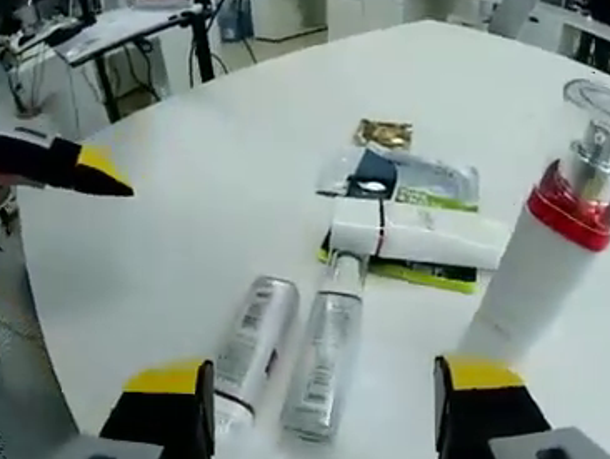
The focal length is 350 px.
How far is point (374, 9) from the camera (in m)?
2.454
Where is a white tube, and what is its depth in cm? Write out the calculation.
Pixel: (415, 234)
Edges: (416, 261), (423, 208)
Size in pixels = sqrt((423 - 416)^2 + (261 - 208)^2) = 53 px
Physical size ≈ 3.9 cm
Distance from the camera = focal length * physical size / size in pixels = 350 * 3.9 / 53 = 25.8 cm
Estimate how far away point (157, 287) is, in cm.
24.3
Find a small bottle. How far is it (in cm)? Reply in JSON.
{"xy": [312, 414], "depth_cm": 14.8}
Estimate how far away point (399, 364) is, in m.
0.194
